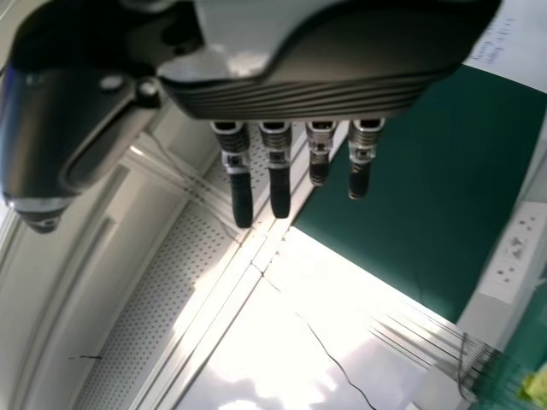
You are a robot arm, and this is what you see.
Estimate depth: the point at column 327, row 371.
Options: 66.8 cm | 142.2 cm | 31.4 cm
66.8 cm
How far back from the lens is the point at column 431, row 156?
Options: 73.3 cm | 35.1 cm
73.3 cm
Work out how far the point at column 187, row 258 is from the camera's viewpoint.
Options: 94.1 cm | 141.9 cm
94.1 cm
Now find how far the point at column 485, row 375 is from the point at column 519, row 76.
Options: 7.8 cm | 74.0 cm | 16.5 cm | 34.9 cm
74.0 cm
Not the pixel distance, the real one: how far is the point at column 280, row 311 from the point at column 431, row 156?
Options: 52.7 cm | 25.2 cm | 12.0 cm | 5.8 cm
52.7 cm
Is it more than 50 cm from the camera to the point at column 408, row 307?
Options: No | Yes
Yes
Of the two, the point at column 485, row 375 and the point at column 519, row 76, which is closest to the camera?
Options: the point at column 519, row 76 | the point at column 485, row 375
the point at column 485, row 375
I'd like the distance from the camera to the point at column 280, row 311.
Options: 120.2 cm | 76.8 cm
76.8 cm
